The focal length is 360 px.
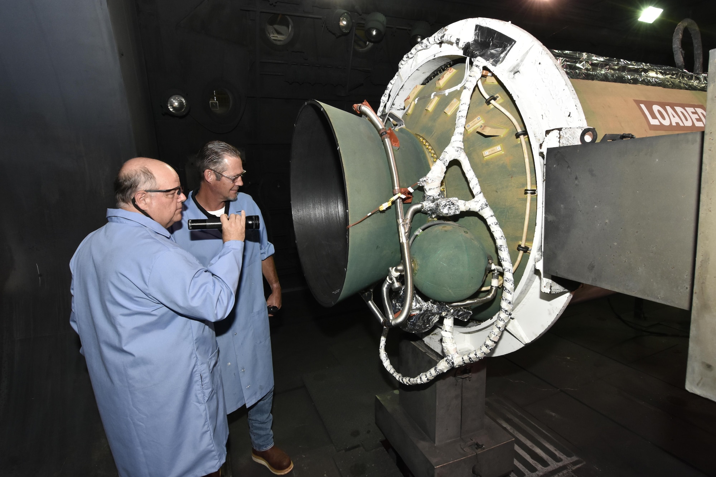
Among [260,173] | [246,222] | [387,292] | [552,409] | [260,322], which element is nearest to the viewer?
[387,292]

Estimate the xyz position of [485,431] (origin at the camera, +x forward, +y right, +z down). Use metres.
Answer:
(1.72, 0.61, 0.92)

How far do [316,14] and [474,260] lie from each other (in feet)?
8.99

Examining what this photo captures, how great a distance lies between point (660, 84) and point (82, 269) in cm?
266

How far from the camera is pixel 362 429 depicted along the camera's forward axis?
2264mm

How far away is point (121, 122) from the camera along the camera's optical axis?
2107 mm

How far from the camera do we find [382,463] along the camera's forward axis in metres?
2.02

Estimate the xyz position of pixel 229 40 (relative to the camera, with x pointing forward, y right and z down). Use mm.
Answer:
(2922, -1037, -1597)

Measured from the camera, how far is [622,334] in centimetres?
337

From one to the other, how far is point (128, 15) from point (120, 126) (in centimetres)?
93

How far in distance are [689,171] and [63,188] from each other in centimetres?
273

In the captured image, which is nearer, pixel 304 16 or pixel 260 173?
pixel 304 16

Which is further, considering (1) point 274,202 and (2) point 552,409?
(1) point 274,202

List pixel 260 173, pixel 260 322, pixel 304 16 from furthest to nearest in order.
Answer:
1. pixel 260 173
2. pixel 304 16
3. pixel 260 322

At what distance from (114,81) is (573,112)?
89.9 inches

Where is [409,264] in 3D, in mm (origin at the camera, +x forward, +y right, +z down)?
(1114, 157, 82)

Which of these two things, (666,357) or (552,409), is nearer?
(552,409)

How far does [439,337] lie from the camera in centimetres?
153

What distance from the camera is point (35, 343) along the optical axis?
212cm

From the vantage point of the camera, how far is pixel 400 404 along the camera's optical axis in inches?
76.9

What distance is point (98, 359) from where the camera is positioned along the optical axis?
1.37m

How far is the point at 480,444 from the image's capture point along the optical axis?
165 cm

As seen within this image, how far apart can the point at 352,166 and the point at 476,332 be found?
807mm
